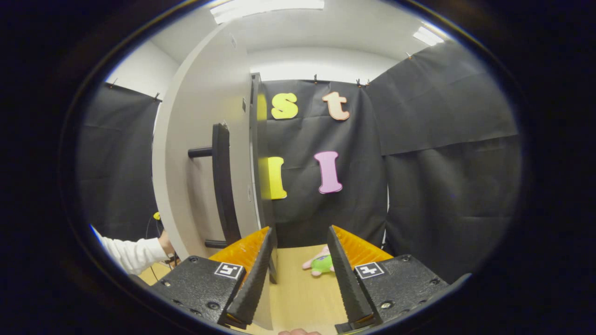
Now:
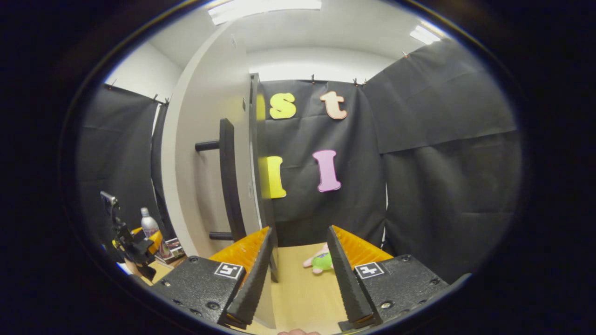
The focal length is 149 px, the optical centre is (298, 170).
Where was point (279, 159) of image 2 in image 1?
[280, 159]
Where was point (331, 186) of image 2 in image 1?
[332, 188]
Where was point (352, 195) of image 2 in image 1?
[354, 197]
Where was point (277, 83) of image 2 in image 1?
[279, 83]
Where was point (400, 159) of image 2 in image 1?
[402, 161]
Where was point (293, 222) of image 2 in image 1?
[293, 223]
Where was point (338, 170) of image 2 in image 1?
[339, 172]
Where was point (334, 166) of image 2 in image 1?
[335, 167]
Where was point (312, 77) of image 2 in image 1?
[314, 77]
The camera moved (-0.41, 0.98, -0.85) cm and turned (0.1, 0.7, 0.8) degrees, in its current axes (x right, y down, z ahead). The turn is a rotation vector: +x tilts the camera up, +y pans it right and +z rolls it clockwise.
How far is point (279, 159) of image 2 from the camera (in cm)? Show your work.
Match in image 1: (280, 159)
Lens distortion: small
Corrected for the turn = (280, 159) rotated by (-0.1, -0.7, -0.8) degrees = (278, 160)
Shift in x = 278 - 279 = -1 px, too small to triangulate
Estimated depth: about 104.4 cm
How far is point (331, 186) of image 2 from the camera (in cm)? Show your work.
Match in image 1: (332, 188)
Lens distortion: small
Corrected for the turn = (332, 188) rotated by (-0.1, -0.7, -0.8) degrees = (330, 188)
Shift in y = 188 - 186 = 2 px, too small to triangulate
Estimated depth: about 102.6 cm
